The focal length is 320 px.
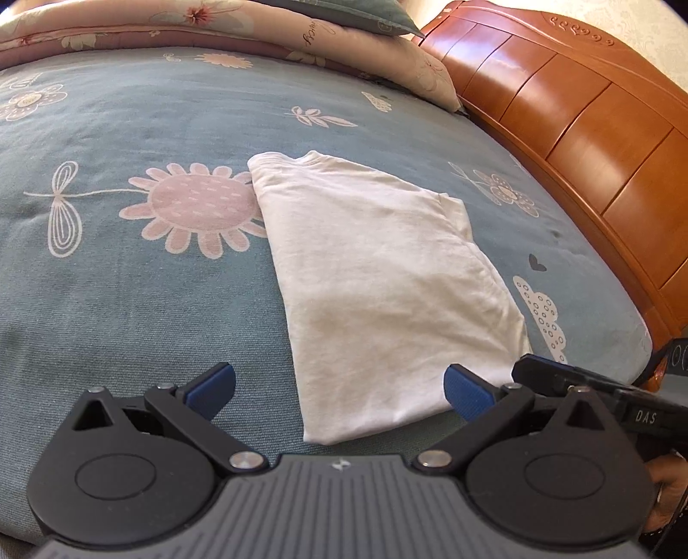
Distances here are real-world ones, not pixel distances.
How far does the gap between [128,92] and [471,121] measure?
1.12 metres

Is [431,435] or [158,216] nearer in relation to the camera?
[431,435]

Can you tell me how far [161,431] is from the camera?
0.263 feet

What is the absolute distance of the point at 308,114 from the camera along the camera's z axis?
467 mm

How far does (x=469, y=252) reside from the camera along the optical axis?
30.4 centimetres

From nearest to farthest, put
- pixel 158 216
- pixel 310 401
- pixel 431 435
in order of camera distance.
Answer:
pixel 310 401, pixel 431 435, pixel 158 216

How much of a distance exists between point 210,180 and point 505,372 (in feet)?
1.04

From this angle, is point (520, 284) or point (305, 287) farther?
point (520, 284)

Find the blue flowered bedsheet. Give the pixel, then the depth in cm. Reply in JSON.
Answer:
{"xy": [129, 292], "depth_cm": 17.7}

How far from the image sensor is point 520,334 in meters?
0.26

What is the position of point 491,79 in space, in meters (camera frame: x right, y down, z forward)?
(0.580, -0.808, 0.935)

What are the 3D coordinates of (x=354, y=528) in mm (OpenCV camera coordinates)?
(2, 40, 43)

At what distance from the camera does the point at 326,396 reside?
0.17 metres

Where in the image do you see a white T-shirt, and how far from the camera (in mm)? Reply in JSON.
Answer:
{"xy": [373, 279], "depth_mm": 227}

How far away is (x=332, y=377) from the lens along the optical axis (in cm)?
18.3

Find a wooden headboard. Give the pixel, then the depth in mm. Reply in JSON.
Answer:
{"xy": [580, 128], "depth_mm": 652}

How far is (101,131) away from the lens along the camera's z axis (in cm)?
26.8

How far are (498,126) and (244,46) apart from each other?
2.828 ft

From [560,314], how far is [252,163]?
411 millimetres

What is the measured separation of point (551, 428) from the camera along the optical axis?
0.06 m
